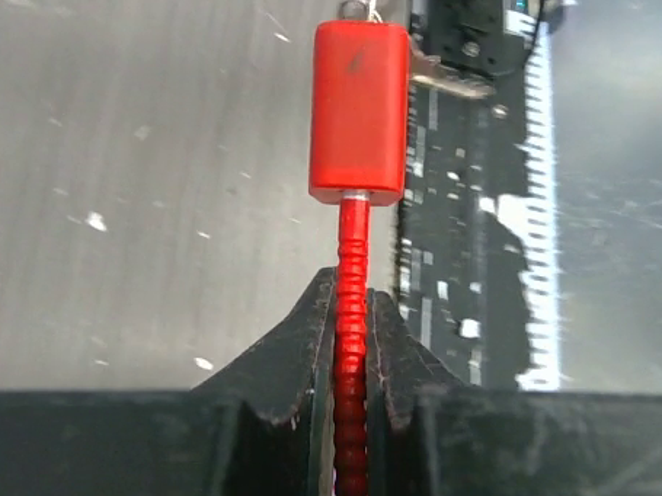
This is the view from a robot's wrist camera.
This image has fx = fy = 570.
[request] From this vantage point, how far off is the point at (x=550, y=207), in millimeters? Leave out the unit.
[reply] 447
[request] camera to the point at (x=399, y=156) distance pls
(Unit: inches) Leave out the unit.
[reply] 4.0
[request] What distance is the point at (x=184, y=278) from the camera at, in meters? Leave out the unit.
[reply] 0.355
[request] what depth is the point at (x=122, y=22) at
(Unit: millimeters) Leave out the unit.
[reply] 380
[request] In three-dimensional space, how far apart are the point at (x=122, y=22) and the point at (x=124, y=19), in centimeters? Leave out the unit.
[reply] 0.2
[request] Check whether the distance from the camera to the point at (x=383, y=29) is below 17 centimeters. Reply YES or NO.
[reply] YES.
